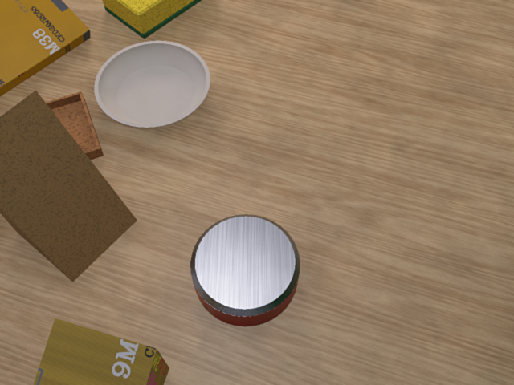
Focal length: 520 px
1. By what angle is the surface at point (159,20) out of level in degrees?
88
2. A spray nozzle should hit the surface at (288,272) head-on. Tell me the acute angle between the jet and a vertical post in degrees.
1
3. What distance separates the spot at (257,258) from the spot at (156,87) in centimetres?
23.2
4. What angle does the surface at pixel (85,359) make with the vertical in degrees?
70
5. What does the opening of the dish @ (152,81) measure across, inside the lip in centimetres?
10.6
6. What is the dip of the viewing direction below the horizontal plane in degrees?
59
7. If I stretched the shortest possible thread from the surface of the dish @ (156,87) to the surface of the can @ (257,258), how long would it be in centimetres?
11.9
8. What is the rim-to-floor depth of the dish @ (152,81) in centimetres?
1.8
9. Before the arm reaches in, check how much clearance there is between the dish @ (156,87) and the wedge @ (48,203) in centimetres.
5.8
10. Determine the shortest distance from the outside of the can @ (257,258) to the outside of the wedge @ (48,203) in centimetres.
6.7
